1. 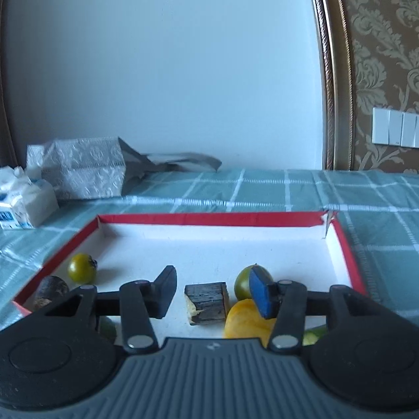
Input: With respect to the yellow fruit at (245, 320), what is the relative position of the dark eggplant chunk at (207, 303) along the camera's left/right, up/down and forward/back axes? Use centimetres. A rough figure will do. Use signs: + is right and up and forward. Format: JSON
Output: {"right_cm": -3, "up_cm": 1, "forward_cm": 1}
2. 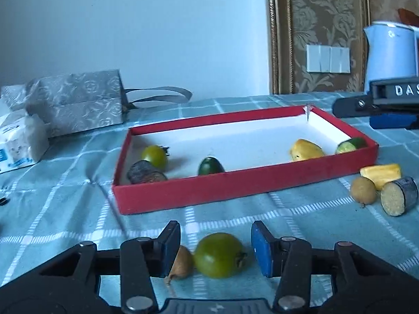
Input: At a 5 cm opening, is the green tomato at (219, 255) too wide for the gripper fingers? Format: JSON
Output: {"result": false}
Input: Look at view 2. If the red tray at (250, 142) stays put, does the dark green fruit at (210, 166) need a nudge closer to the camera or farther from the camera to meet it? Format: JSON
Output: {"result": "farther"}
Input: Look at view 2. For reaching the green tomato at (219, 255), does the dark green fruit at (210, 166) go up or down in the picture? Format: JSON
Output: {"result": "down"}
